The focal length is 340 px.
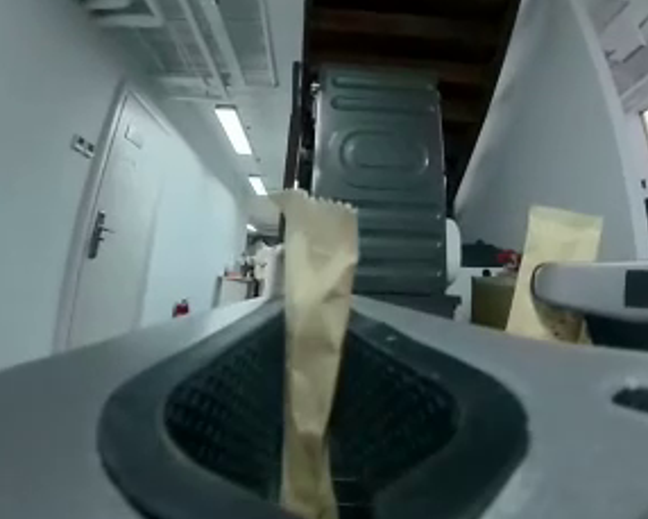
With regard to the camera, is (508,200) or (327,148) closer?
(327,148)

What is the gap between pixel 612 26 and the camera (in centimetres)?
153.3

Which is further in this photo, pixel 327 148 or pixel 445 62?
pixel 445 62

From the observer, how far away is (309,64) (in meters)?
1.88

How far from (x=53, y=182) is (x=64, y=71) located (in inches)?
25.09

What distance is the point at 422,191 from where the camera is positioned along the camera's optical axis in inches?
45.37

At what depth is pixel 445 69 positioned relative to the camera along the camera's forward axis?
1.88 metres

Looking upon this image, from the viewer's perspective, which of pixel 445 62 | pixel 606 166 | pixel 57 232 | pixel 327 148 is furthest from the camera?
pixel 445 62

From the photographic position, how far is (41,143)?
55.60 inches

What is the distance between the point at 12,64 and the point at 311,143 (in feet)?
4.86

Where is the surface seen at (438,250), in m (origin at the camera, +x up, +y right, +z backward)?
(0.019, 0.379, -1.147)

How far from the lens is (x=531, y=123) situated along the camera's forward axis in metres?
1.77

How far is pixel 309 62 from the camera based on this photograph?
1.86 meters

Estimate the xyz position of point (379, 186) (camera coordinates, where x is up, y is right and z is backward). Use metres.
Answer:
(0.238, 0.190, -1.143)

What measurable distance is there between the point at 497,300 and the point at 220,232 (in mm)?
3891

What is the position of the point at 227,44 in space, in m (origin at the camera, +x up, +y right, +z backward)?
(1.352, -0.627, -1.841)

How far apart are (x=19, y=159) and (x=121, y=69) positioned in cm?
103.8

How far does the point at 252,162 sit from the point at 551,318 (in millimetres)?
4238

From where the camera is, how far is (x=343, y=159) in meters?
1.14

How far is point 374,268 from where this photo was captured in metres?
1.13

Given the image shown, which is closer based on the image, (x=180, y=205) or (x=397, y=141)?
(x=397, y=141)

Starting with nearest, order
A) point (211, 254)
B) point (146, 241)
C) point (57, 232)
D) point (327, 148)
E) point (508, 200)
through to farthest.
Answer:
point (327, 148) < point (57, 232) < point (508, 200) < point (146, 241) < point (211, 254)

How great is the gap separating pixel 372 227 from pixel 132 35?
223.2cm
